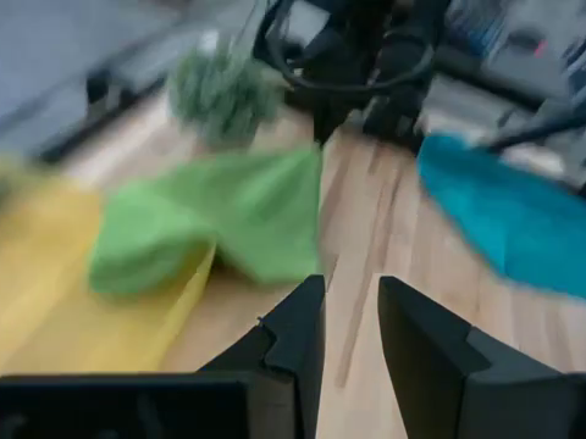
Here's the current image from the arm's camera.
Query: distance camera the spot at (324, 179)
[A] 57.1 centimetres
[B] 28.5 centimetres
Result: [A]
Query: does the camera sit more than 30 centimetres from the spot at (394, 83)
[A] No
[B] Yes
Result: [B]
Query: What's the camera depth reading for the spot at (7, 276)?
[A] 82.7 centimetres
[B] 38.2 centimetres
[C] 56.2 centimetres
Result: [B]
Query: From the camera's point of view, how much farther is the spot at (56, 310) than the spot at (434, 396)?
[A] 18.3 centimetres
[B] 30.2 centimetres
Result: [B]
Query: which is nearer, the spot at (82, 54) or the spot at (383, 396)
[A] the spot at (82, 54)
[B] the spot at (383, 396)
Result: [B]
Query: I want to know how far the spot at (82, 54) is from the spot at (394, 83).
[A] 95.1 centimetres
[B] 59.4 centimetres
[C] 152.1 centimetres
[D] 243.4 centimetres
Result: [D]
